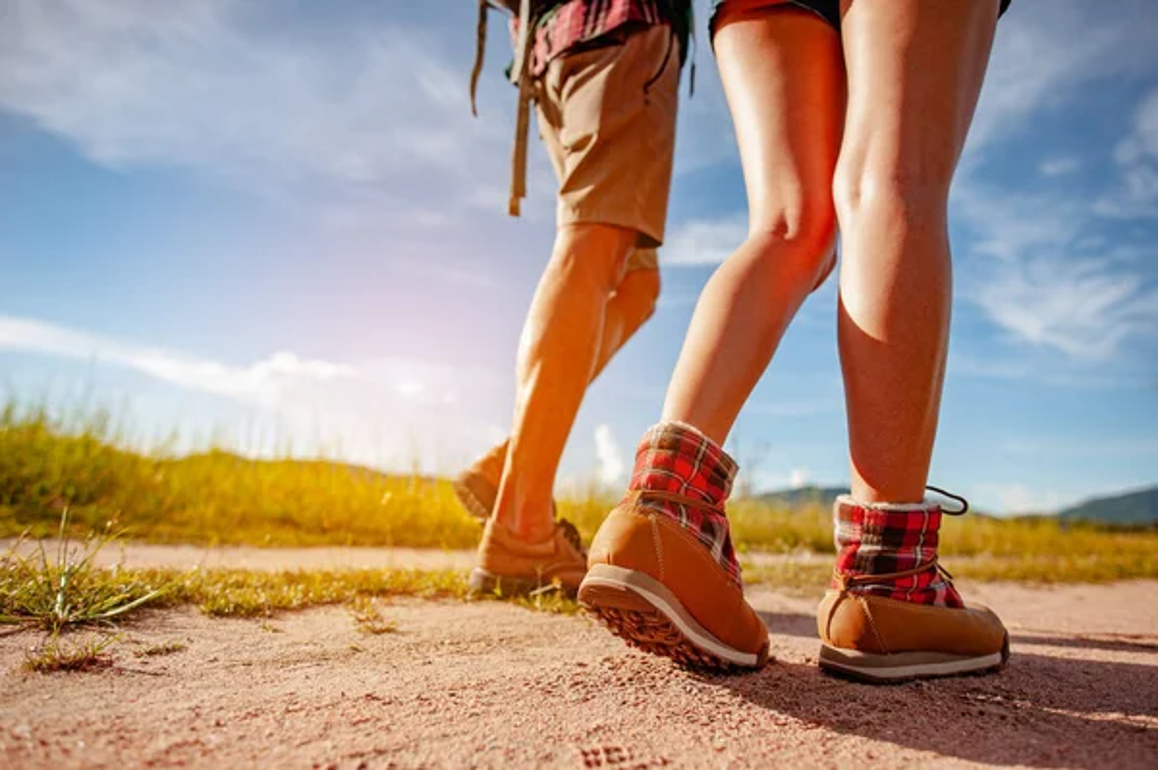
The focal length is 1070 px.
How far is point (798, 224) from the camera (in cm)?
109.7
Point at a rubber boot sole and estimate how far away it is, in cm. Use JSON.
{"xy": [908, 664], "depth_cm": 103.1}
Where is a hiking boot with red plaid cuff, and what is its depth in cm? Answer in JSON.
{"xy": [676, 558], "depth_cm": 96.3}
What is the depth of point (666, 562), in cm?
95.9
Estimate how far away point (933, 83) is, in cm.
103.6
